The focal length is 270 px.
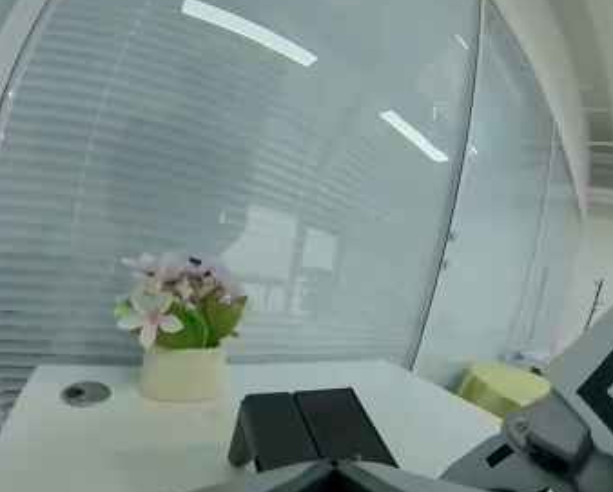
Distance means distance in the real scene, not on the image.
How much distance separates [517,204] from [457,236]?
59.3cm

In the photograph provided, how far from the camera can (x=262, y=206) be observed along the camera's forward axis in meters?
0.526

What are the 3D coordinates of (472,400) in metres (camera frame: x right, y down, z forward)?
(0.629, 0.547, 0.802)

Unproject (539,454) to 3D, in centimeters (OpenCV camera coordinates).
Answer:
(9.4, 7.6, 6.4)

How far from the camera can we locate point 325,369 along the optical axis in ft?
1.830

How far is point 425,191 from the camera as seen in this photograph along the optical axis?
76.4 centimetres

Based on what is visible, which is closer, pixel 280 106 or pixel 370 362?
pixel 280 106

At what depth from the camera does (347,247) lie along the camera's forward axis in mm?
633

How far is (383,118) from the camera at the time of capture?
66.6 centimetres

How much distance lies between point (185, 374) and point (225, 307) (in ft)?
0.357

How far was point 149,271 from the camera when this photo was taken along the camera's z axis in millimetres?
324

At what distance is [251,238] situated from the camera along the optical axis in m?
0.516

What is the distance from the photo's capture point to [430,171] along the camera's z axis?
0.769m

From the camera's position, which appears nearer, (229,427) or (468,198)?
(229,427)

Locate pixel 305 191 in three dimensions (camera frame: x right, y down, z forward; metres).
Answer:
(-0.002, -0.110, 0.572)

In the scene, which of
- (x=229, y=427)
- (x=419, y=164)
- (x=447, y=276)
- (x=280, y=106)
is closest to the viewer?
(x=229, y=427)

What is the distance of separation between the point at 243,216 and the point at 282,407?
37.2cm

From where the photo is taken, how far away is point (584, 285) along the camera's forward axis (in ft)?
7.118

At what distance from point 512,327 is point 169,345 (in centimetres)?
170.0

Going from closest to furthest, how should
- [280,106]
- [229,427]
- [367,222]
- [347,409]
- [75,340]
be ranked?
[347,409] → [229,427] → [75,340] → [280,106] → [367,222]

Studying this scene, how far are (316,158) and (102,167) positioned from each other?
381 mm

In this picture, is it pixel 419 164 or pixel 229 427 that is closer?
pixel 229 427

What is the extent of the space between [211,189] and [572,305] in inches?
140.49
